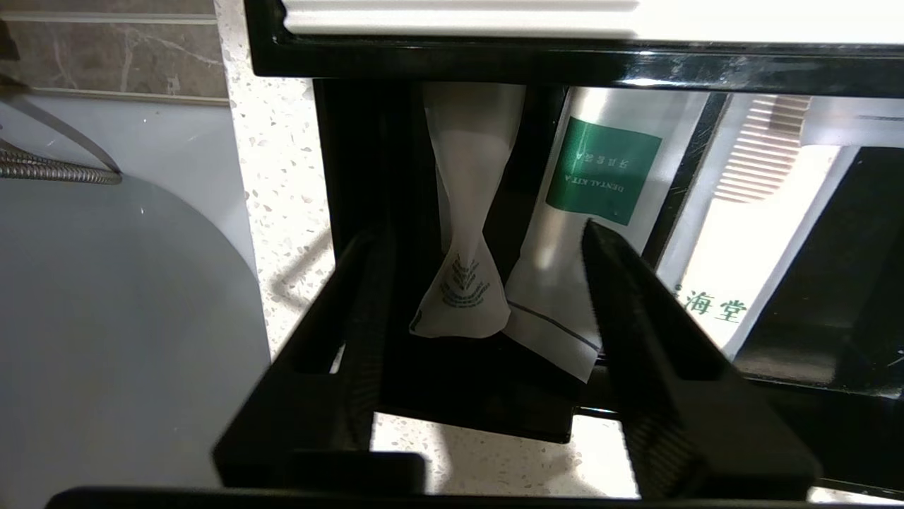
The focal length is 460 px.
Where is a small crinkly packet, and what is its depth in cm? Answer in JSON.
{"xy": [463, 234], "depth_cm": 15.6}
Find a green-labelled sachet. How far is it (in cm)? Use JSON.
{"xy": [600, 176], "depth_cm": 14.2}
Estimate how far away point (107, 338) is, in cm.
91.3
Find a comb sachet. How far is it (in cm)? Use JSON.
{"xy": [748, 205], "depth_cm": 14.5}
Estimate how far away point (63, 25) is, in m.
0.472
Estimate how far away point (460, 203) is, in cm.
15.1
